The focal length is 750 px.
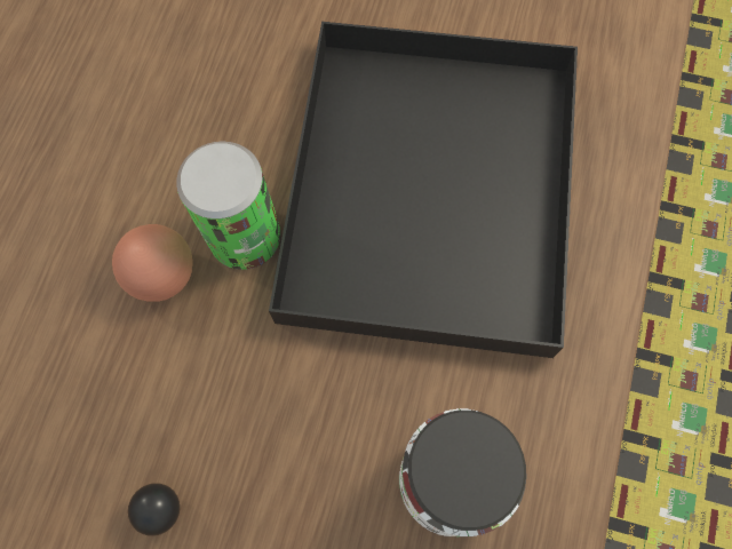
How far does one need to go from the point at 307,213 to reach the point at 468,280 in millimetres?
160

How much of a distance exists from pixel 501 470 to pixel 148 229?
13.58 inches

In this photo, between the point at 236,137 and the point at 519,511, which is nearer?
the point at 519,511

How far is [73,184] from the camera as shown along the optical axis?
709 mm

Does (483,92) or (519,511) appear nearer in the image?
(519,511)

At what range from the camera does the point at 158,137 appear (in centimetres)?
72.4

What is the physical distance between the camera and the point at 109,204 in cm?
70.2

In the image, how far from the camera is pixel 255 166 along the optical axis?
57.6cm

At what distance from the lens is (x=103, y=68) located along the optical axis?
0.752m

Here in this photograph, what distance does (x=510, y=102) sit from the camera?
727 millimetres

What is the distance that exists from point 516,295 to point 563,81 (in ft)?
0.746

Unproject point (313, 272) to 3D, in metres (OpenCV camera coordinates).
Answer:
(-0.047, -0.002, 0.672)

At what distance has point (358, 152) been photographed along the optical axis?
2.334ft

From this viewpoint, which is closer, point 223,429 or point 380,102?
point 223,429

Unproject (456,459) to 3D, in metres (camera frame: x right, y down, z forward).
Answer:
(0.061, 0.124, 0.503)

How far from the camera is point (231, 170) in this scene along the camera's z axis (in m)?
0.574

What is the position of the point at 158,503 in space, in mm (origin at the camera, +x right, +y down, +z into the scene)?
(-159, 176, 575)

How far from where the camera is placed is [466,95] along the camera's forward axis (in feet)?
2.395

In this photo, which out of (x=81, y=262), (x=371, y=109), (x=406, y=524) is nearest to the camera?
(x=406, y=524)

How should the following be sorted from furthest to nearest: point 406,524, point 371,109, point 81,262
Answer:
point 371,109, point 81,262, point 406,524

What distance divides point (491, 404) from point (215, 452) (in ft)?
0.769

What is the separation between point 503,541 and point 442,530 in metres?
0.115

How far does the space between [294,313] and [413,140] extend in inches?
8.39
